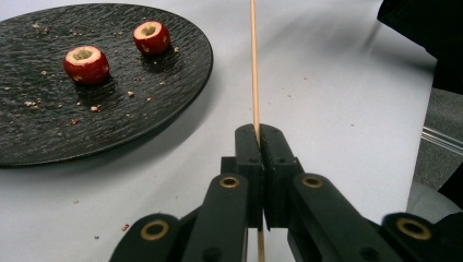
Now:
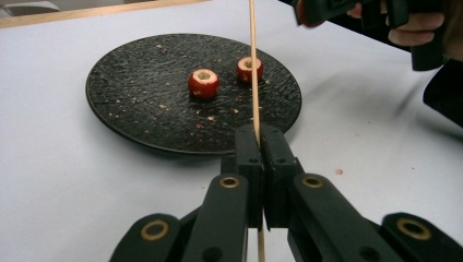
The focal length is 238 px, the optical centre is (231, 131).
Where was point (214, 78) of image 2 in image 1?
[97, 55]
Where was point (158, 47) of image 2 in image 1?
[36, 27]
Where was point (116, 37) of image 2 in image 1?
out of view
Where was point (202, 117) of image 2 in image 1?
[85, 108]
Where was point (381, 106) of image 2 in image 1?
[320, 56]
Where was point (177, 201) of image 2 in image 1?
[39, 227]
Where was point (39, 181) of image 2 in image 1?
out of view
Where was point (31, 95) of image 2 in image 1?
out of view
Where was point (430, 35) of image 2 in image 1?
out of view
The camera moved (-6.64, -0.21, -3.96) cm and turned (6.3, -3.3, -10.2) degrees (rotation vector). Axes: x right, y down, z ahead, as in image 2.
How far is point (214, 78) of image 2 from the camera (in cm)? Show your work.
Same point in image 1: (97, 55)
Lens distortion: small
Corrected for the turn = (97, 55) rotated by (-6.3, 3.3, 10.2) degrees = (131, 65)
Disparity in x = 131 - 214 = -83 px
Pixels from centre = 131 - 231 = -100 px
Depth = (focal length * move right - pixels from centre * move ahead) / disparity = (238 * (-6.64) - (-100) * (-3.96)) / (-83) = (-1580.32 - 396) / (-83) = -1976.32 / (-83) = 23.8 cm
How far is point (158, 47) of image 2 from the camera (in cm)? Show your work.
Same point in image 1: (36, 27)
Lens distortion: small
Corrected for the turn = (36, 27) rotated by (-6.3, 3.3, 10.2) degrees = (83, 32)
Disparity in x = 83 - 158 = -75 px
Pixels from centre = 83 - 231 = -148 px
Depth = (focal length * move right - pixels from centre * move ahead) / disparity = (238 * (-6.64) - (-148) * (-3.96)) / (-75) = (-1580.32 - 586.08) / (-75) = -2166.4 / (-75) = 28.9 cm
